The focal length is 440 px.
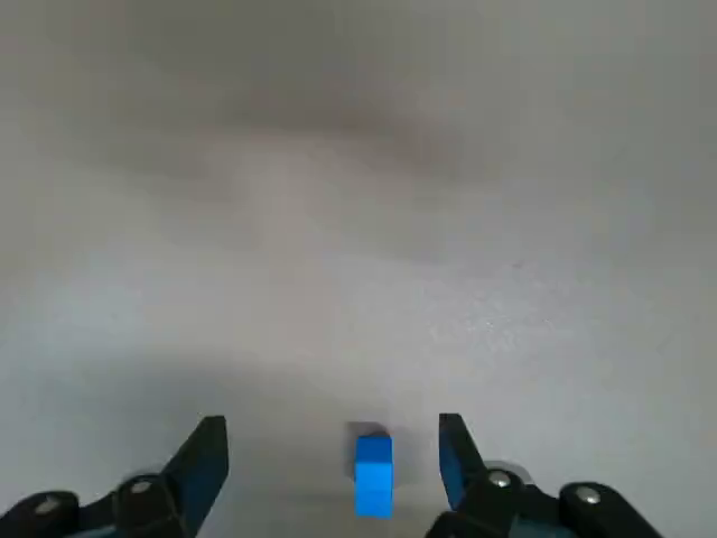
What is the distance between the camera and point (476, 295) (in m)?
0.207

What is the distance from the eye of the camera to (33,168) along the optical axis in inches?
7.51

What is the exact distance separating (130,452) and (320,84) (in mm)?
231

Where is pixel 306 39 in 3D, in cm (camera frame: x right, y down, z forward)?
(-2.1, -9.0, 16.7)

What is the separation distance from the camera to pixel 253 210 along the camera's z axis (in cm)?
19.8

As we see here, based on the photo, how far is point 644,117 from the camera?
0.568 feet

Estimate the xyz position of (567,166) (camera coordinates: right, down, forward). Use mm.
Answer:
(88, -44, 183)

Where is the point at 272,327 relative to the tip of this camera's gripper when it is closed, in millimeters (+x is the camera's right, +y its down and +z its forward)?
(-36, -26, 64)

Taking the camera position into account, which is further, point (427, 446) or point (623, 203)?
point (427, 446)

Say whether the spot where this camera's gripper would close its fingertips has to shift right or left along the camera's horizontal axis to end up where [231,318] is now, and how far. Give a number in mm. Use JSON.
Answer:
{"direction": "left", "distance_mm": 57}

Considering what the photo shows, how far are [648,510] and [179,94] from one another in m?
0.326

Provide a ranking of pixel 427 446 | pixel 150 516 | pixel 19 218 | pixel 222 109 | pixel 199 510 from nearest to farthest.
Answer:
pixel 150 516
pixel 199 510
pixel 222 109
pixel 19 218
pixel 427 446

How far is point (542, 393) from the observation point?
0.736ft

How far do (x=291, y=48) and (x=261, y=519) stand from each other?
0.861 feet

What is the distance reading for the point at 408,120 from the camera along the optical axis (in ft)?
0.586

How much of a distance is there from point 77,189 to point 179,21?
0.287 feet

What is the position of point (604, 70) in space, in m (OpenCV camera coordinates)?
(0.095, -0.078, 0.167)

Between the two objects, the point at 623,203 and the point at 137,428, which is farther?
the point at 137,428

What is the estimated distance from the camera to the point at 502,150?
0.596 feet

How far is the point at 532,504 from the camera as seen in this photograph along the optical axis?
9.6 centimetres

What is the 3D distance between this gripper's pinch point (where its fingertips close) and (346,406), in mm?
80

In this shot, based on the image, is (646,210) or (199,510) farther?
(646,210)

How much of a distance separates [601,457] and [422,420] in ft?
0.330

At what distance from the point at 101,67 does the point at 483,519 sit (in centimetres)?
20.3

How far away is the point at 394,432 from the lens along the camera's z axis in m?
0.238

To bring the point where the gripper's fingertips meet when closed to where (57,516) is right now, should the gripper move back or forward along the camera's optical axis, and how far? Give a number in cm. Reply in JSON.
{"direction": "back", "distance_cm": 6.3}

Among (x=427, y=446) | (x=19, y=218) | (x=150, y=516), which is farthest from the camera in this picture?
(x=427, y=446)
